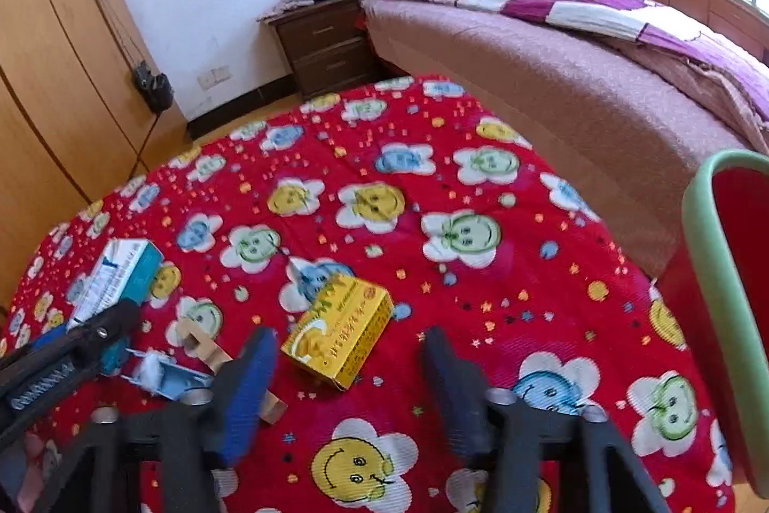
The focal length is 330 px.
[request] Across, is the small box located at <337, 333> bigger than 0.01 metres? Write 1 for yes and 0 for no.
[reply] 1
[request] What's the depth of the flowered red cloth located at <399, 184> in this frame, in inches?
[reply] 7.4 inches.
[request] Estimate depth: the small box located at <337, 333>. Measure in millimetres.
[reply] 119 millimetres.
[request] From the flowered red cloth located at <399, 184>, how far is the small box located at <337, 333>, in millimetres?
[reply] 103 millimetres.
